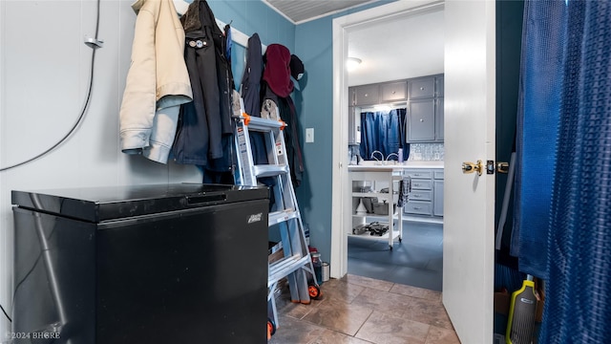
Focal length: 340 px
From where this photo was taken, how far away is the ladder step seen at (285, 267)?
1) 1.32 metres
2) 2.45 metres
3) 0.38 metres
4) 0.71 metres
2)
I want to know how far the spot at (581, 161) is from the camera.
1) 0.40 metres
2) 1.28 metres
3) 0.72 metres
4) 0.22 metres
2)
How far off is the spot at (333, 48) from whoever took this picture?
1) 5.03 metres
2) 1.18 metres
3) 3.10 metres
4) 1.91 metres
3)
Distance of the spot at (29, 12) from the lens?
1) 3.96 metres
2) 2.68 metres
3) 1.82 metres
4) 5.84 metres
3)
At what distance from the camera does the spot at (137, 140) appear?
1) 3.94 metres
2) 1.90 metres
3) 2.74 metres
2)
Please give distance of the ladder step seen at (285, 267) from the spot at (137, 140).
1) 3.21 metres
2) 2.03 metres
3) 0.81 metres
4) 1.28 metres
4)
